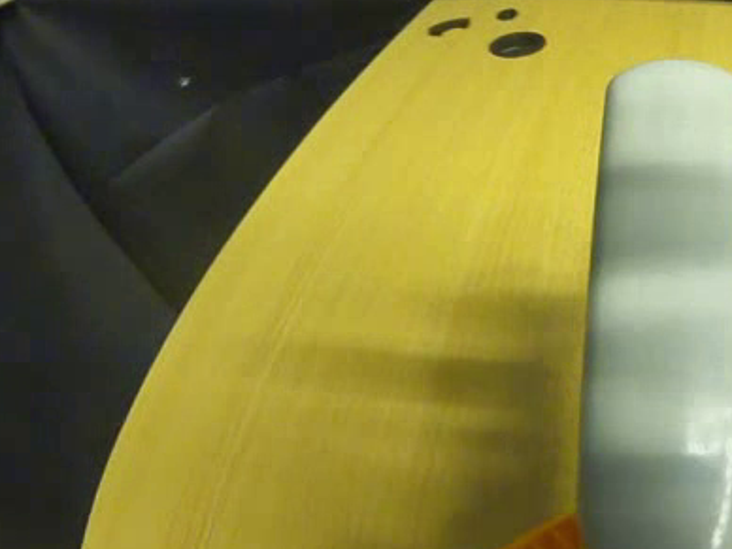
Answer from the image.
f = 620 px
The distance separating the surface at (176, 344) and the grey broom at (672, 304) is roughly 0.341 meters.
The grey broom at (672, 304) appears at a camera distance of 0.105 meters.
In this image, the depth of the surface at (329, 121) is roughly 0.511 meters.
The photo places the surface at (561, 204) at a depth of 0.359 meters.
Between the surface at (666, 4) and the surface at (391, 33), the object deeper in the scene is the surface at (391, 33).
